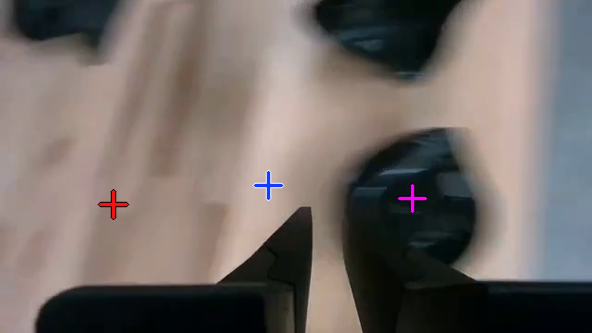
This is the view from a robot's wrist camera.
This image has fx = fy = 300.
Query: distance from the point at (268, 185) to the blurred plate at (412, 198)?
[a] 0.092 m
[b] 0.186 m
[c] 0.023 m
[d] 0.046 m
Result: a
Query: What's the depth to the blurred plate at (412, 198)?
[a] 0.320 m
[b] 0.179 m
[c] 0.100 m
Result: b
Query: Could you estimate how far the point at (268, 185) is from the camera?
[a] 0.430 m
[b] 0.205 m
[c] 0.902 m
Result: b
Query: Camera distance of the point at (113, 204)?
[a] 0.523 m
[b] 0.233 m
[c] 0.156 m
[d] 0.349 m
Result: d
